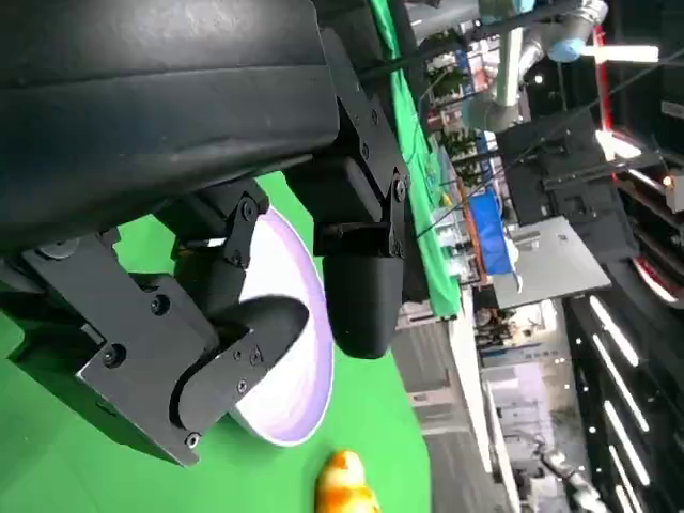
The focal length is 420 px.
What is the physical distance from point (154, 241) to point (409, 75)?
38.76 inches

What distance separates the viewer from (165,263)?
265mm

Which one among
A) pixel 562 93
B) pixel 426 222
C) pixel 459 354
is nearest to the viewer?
pixel 426 222

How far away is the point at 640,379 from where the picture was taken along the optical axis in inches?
179.15

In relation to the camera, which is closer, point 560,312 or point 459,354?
point 459,354

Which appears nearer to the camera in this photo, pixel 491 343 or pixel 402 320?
pixel 402 320

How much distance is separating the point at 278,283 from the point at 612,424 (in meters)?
5.76

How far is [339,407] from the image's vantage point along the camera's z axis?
0.47 metres

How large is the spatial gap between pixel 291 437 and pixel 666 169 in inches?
235.60

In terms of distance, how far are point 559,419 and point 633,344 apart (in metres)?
1.29

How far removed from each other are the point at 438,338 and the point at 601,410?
472.1 centimetres

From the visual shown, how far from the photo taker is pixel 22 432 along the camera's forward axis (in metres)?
0.17

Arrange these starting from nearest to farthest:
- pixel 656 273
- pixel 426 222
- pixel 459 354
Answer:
pixel 426 222 → pixel 459 354 → pixel 656 273

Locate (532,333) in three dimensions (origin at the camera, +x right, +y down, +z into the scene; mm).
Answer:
(2272, 936, 5153)

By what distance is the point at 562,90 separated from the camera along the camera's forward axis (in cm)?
566.0

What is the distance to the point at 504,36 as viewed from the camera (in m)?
1.42

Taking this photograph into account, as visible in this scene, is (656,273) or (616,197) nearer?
(616,197)

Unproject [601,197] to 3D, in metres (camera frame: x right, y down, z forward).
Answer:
(1.363, -0.329, 2.246)

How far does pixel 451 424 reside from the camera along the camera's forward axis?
146.9 centimetres

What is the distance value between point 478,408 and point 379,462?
120.9 centimetres

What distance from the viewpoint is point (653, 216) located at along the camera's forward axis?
5.02 metres

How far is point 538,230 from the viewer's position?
1737mm

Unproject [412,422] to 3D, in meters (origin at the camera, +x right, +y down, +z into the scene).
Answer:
(0.111, 0.287, 0.729)
